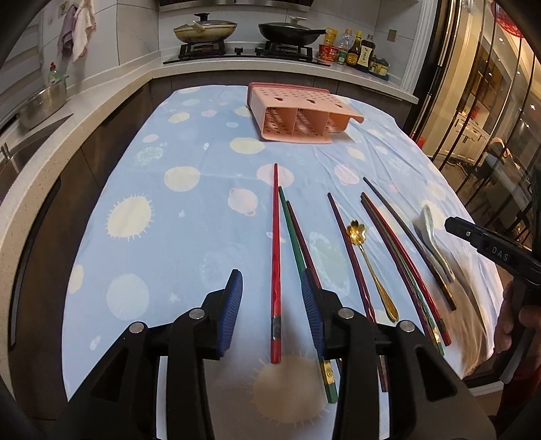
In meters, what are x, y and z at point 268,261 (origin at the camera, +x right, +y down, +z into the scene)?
(-0.002, 0.039, 0.193)

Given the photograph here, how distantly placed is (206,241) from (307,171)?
172 mm

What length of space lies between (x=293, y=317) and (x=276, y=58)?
96.6 cm

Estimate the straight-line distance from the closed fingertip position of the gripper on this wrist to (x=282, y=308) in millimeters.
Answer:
55

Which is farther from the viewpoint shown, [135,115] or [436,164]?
[436,164]

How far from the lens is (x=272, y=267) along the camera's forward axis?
19.0cm

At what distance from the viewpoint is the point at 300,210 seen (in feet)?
0.785

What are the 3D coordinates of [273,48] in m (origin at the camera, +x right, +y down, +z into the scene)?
(0.014, -0.882, 0.810)

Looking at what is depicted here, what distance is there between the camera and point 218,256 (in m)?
0.190

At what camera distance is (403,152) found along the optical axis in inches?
15.48

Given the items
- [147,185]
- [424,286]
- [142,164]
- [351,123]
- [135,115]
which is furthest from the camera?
[135,115]

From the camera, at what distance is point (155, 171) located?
253 millimetres

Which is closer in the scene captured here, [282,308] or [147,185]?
[282,308]

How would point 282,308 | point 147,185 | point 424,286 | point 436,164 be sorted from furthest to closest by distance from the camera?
point 436,164, point 147,185, point 424,286, point 282,308

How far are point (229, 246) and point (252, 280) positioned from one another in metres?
0.041

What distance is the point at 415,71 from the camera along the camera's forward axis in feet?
2.419

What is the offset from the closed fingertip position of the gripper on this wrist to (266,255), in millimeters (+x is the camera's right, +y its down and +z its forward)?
(-4, -1, 67)

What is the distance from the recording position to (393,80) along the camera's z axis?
91.6 cm

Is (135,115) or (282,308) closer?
(282,308)

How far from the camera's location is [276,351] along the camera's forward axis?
0.464ft

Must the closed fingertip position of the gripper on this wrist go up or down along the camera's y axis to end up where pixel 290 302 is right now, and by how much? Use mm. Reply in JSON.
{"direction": "down", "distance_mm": 37}

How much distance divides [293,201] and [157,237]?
159 mm

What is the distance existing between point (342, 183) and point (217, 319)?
0.255 m

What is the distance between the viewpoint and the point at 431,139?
1.611m

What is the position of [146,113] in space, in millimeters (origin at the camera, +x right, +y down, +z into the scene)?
(-477, -408, 618)

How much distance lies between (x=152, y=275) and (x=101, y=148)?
427 millimetres

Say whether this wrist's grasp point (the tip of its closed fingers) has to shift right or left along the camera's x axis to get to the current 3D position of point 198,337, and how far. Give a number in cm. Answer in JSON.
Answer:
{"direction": "left", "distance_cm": 2.7}
